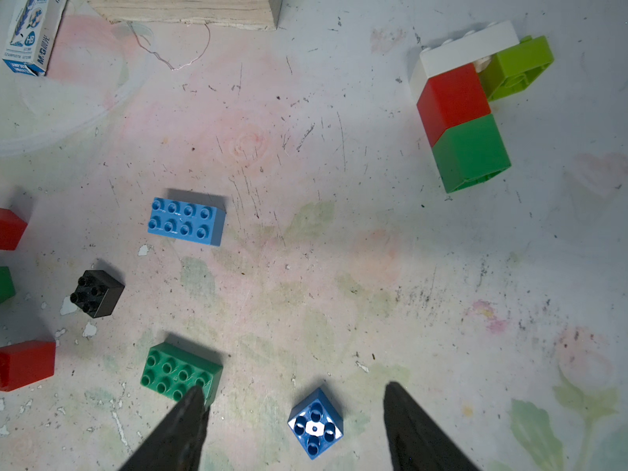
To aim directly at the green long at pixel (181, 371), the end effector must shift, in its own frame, down.
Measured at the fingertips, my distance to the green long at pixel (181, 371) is 16.6 cm.
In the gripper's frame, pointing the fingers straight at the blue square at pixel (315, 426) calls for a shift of 1.9 cm to the right and 12.0 cm down.
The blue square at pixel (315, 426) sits 13.6 cm from the gripper's fingertips.
